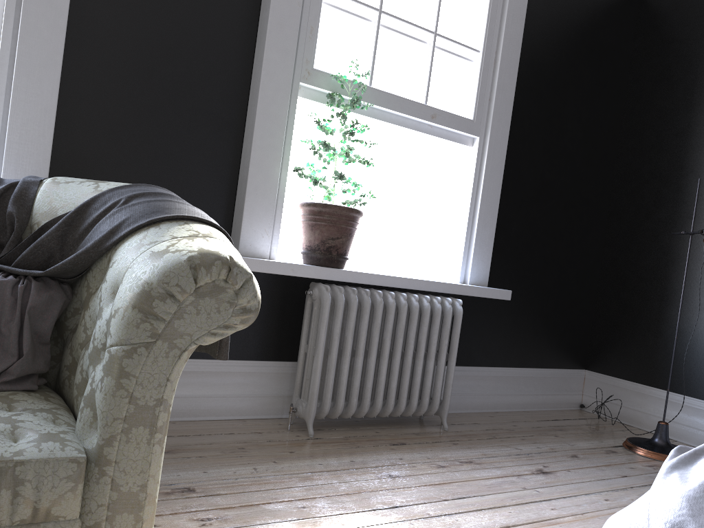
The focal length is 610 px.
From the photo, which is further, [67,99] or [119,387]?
[67,99]

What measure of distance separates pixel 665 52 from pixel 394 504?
165 inches

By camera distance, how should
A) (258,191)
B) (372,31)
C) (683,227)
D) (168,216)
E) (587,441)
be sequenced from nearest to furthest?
(168,216), (258,191), (372,31), (587,441), (683,227)

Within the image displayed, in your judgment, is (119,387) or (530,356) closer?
(119,387)

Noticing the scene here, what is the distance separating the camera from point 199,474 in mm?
2542

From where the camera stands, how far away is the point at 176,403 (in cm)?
322

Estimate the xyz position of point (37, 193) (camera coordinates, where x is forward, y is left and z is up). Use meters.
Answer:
(2.15, 1.11, 0.29)

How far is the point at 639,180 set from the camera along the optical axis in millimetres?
4851

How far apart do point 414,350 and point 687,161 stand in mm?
2628

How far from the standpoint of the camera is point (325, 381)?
333cm

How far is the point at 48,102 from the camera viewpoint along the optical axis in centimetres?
268

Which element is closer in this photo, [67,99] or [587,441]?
[67,99]

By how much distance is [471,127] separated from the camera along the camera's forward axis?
13.3 feet

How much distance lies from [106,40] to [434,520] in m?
2.62

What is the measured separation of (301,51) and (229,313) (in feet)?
7.20

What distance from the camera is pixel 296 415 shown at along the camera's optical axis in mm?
3343

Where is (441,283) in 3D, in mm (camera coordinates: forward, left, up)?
(3778, -552, -46)

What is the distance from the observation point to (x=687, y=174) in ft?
14.9

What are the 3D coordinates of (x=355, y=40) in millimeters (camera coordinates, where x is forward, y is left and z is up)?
(3539, -18, 1366)

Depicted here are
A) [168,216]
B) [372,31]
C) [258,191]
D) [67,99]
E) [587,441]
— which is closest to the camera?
[168,216]

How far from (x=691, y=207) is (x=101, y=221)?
13.7 feet

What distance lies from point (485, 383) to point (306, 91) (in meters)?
2.43

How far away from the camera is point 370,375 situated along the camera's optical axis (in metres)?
3.45
